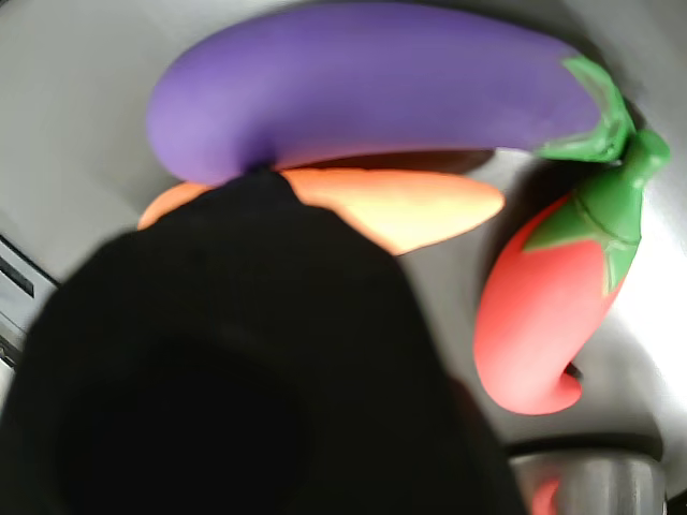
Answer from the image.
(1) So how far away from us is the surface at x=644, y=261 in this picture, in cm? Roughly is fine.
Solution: 14cm
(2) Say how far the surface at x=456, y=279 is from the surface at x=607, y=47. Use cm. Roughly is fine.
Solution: 10cm
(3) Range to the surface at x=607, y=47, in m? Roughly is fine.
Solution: 0.09m
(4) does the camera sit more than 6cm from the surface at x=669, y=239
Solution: Yes
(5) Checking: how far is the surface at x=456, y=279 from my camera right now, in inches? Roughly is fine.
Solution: 6in
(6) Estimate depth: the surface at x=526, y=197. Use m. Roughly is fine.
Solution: 0.13m
